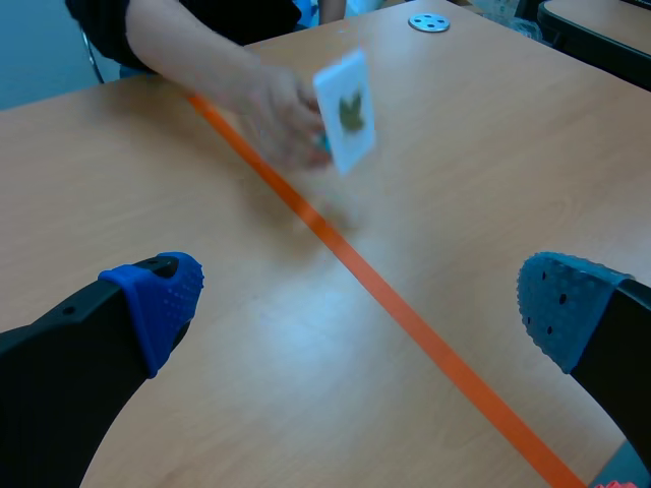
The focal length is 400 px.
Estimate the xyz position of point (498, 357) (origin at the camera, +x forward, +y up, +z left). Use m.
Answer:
(0.319, -0.085, -0.136)

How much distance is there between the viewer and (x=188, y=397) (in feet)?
0.946

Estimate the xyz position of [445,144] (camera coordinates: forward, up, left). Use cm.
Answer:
(47.5, 12.7, -13.8)

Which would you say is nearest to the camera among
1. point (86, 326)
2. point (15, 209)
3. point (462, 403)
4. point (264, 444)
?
point (86, 326)

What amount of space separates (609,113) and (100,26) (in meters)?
0.640

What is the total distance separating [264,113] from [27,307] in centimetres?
25.6

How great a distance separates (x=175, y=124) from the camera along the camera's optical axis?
1.549ft

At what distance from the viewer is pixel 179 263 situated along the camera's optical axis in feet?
0.327

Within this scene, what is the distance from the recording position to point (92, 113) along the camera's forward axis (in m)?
0.477

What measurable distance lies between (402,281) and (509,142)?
0.254m

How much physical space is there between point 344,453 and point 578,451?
0.543ft

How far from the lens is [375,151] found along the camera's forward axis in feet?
1.512

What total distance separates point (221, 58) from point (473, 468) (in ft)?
1.321

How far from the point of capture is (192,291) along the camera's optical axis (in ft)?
0.348

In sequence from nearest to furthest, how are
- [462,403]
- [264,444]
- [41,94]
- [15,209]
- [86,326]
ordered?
[86,326], [264,444], [462,403], [15,209], [41,94]

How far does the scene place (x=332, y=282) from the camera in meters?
0.353

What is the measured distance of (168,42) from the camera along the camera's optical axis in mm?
396

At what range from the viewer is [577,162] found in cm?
46.8

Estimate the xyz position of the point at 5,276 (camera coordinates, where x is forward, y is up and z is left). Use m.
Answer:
(0.340, -0.021, 0.278)

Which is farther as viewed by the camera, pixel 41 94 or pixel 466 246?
pixel 41 94

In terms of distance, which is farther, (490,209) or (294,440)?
(490,209)

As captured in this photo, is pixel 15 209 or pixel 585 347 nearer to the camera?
pixel 585 347

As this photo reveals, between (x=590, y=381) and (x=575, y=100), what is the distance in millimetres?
590
